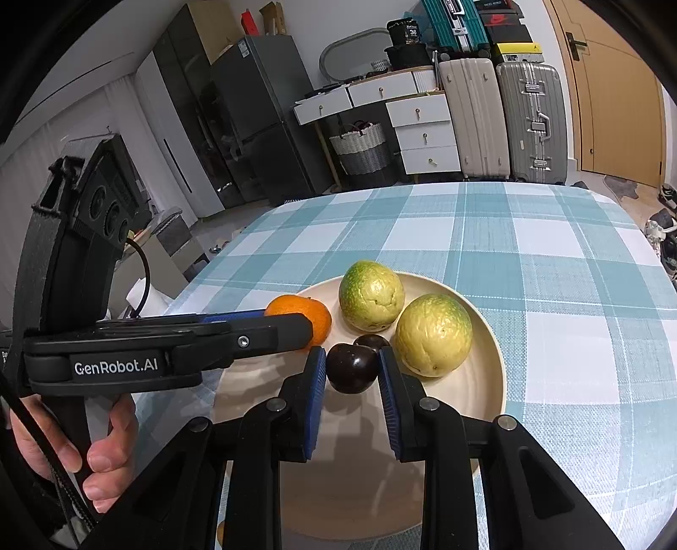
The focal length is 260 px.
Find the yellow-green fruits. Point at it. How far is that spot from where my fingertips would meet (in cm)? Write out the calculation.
Where the fingertips would meet: pixel (352, 364), depth: about 12.9 cm
Yellow-green fruits: pixel (370, 296), depth: about 17.9 cm
Ahead = object depth - fingertip depth = 17.9 - 12.9 = 5.0 cm
Right of the fingertips: about 1.3 cm
Down from the fingertips: about -3.4 cm
Total distance = sqrt(ahead^2 + right^2 + down^2) = sqrt(5.0^2 + 1.3^2 + (-3.4)^2) = 6.2 cm
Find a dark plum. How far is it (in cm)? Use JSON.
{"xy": [352, 367], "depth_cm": 12.0}
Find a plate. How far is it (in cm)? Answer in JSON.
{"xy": [491, 359], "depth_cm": 13.6}
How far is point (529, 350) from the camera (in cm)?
15.0
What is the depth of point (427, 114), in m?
1.165
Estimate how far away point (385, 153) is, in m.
1.556
